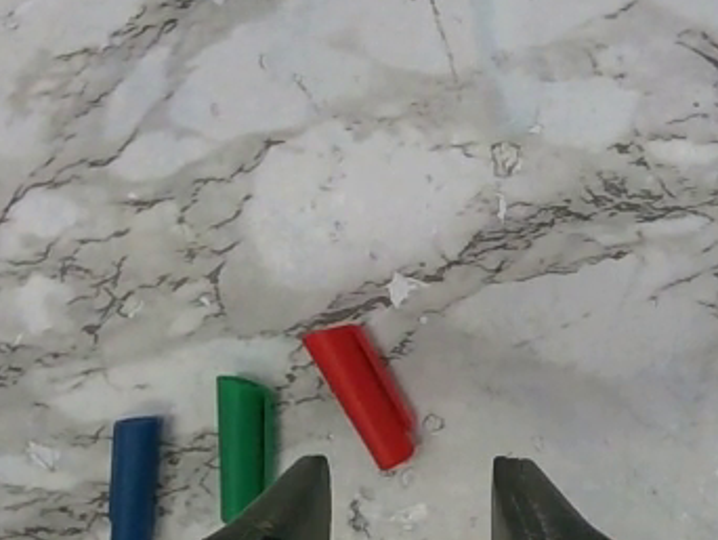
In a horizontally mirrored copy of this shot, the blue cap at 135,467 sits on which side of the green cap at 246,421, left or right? right
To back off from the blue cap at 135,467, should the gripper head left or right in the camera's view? right
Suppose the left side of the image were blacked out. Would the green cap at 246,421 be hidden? yes
